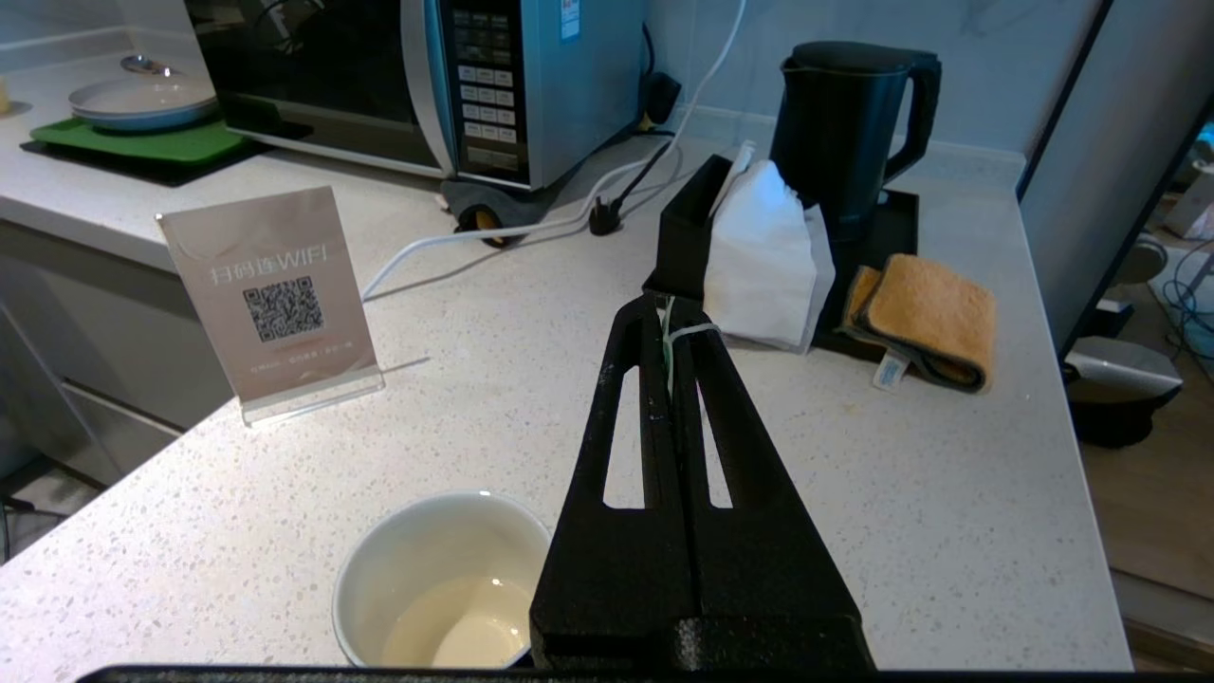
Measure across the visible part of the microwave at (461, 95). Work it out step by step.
Actual size ≈ 55.3 cm
Opposite edges: (217, 95), (638, 95)
Apparent size = 638 - 217 = 421 px
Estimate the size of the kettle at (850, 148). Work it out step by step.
Actual size ≈ 19.6 cm
Opposite edges: (838, 241), (865, 44)
Apparent size = √((865 - 838)² + (241 - 44)²) = 199 px
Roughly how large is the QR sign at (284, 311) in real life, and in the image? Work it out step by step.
Actual size ≈ 4.0 cm
Opposite edges: (277, 282), (290, 335)
Apparent size = √((290 - 277)² + (335 - 282)²) = 55 px
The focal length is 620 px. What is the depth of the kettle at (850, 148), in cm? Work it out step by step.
Depth = focal length · actual size / apparent size = 620 · 19.6 / 199 = 61.1 cm
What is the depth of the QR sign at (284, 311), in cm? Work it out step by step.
Depth = focal length · actual size / apparent size = 620 · 4.0 / 55 = 45.1 cm
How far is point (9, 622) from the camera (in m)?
0.324
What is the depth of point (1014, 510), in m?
0.401
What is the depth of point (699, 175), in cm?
59.4
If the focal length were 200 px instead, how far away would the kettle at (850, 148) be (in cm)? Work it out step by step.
Depth = focal length · actual size / apparent size = 200 · 19.6 / 199 = 19.7 cm
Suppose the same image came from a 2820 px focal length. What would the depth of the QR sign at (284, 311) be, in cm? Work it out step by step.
Depth = focal length · actual size / apparent size = 2820 · 4.0 / 55 = 205.1 cm
